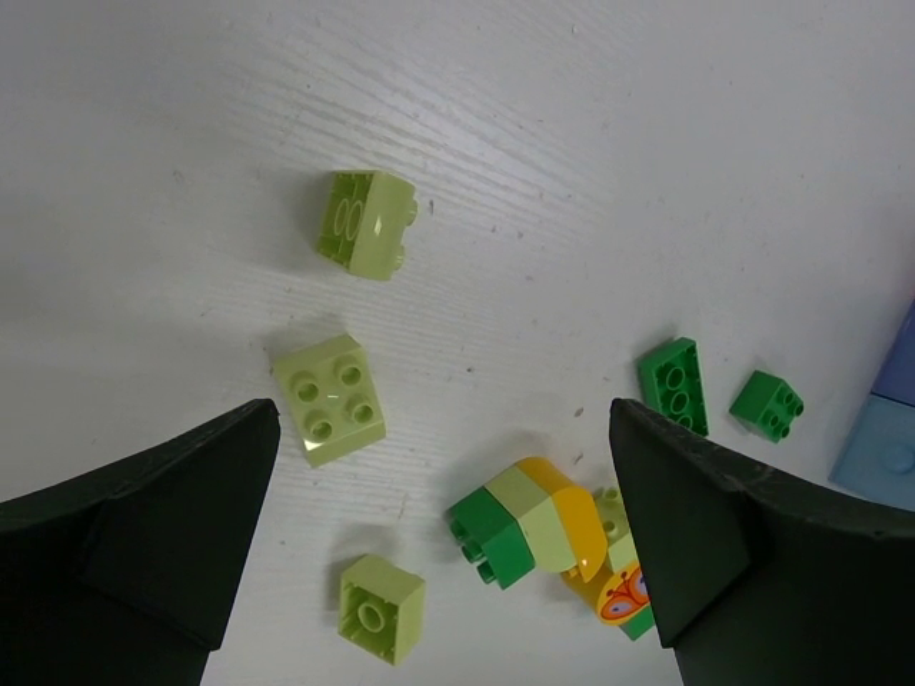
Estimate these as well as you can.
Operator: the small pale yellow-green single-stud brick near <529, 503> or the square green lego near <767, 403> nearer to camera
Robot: Comparing the small pale yellow-green single-stud brick near <529, 503> and the square green lego near <767, 403>, the smaller distance from the camera belongs to the small pale yellow-green single-stud brick.
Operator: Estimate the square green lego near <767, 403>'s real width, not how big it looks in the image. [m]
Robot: The width of the square green lego near <767, 403> is 0.035 meters.
